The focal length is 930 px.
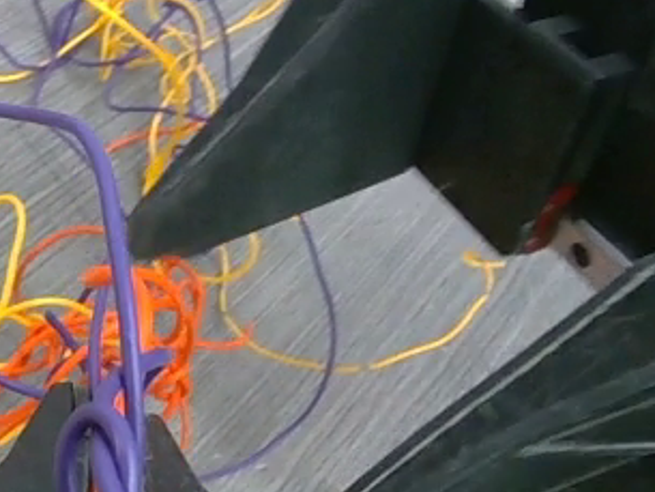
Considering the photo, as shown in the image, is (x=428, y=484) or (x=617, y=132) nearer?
(x=428, y=484)

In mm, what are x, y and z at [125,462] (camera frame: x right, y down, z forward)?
(-23, 25, 103)

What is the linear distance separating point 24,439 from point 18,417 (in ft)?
0.578

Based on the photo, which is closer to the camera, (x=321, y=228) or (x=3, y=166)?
(x=3, y=166)

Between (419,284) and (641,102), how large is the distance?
0.739 ft

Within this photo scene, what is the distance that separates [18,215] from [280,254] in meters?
0.106

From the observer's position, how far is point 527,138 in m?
0.205

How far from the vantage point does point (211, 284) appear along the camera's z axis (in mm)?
347

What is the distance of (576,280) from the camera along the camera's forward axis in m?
0.456

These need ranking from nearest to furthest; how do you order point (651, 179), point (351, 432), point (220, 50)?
point (651, 179) < point (351, 432) < point (220, 50)

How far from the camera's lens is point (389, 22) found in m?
0.198

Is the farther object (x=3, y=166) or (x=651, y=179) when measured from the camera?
(x=3, y=166)

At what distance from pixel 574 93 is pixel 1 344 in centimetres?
19.0

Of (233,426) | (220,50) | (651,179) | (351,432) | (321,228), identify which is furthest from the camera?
(220,50)

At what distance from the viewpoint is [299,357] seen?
351mm

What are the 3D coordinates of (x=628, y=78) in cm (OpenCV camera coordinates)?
(5.4, -3.0, 18.9)

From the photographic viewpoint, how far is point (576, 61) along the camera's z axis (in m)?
0.192

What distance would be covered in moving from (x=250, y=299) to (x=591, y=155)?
175mm

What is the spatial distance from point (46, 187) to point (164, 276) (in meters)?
0.056

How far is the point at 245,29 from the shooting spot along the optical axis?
0.433 metres

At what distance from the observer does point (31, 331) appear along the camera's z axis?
0.971 feet

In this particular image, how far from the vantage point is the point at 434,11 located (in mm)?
204

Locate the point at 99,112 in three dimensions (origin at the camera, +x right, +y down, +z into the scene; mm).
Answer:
(-91, -53, 364)
